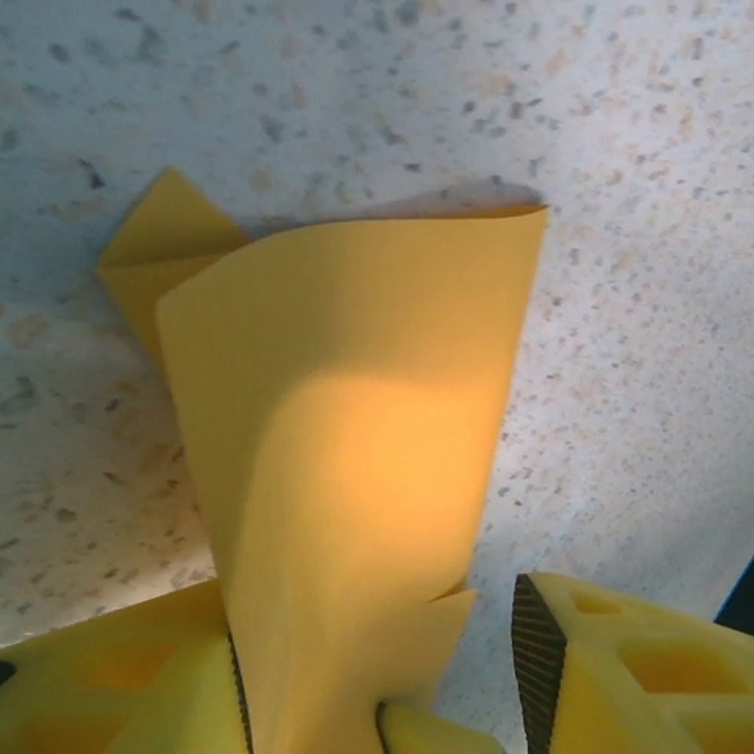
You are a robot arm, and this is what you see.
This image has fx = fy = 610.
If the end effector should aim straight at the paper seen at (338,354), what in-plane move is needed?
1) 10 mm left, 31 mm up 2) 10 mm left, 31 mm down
1) 10 mm left, 31 mm up
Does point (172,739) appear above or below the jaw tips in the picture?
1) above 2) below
2) below
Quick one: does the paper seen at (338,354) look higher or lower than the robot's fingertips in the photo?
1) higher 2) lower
1) higher
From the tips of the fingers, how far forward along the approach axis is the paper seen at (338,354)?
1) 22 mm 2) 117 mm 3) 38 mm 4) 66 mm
1) 22 mm
